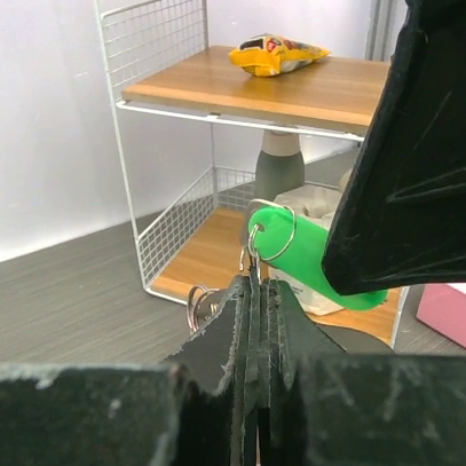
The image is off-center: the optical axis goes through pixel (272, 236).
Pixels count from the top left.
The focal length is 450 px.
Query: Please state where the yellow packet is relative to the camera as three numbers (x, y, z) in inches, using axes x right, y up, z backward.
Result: (-0.3, 6.7, -16.8)
